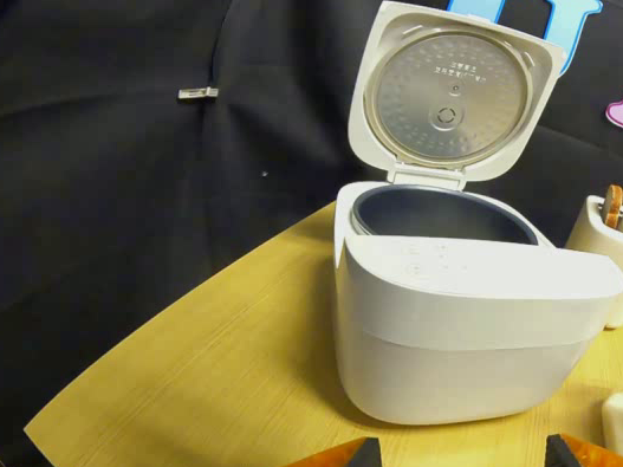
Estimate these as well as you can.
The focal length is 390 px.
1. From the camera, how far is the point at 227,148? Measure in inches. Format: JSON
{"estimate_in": 35.5}
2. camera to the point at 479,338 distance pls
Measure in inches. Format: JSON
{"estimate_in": 8.6}
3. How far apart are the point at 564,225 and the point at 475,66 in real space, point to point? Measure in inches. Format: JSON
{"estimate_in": 19.1}
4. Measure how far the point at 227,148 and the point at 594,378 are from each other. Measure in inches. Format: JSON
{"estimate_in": 35.6}
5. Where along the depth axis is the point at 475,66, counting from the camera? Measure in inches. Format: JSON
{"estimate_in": 15.0}
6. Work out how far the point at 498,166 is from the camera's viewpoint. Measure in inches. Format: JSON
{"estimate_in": 18.0}
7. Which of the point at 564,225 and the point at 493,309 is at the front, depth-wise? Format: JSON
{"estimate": "point at 493,309"}
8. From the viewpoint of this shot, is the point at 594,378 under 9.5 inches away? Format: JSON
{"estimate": false}
